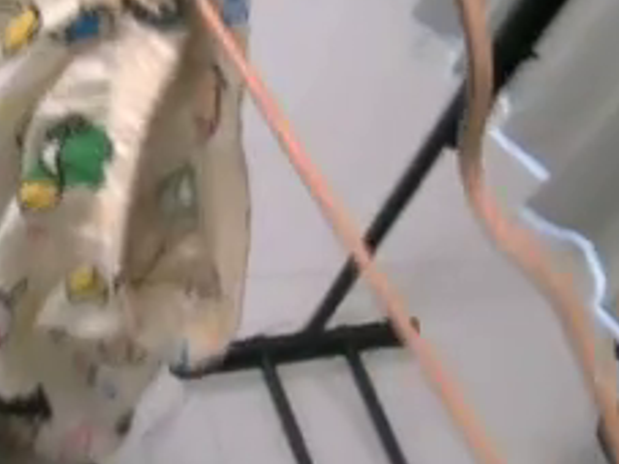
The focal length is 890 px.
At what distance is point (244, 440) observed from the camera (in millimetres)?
1186

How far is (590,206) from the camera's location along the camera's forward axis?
5.385 ft

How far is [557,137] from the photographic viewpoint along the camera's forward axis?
171.4 cm

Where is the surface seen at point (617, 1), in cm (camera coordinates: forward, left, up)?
(156.1, -51.6, 38.5)

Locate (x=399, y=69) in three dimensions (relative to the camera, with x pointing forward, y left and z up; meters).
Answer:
(1.832, -0.177, 0.324)

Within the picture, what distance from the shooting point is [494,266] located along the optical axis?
1576 millimetres

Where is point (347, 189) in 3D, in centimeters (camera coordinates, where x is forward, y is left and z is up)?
(156.0, -6.3, 7.1)

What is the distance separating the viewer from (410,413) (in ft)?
4.318

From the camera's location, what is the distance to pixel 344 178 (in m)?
1.578

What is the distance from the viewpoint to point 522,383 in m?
1.438

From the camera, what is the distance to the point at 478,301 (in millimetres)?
1517

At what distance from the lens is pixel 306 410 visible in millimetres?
1255
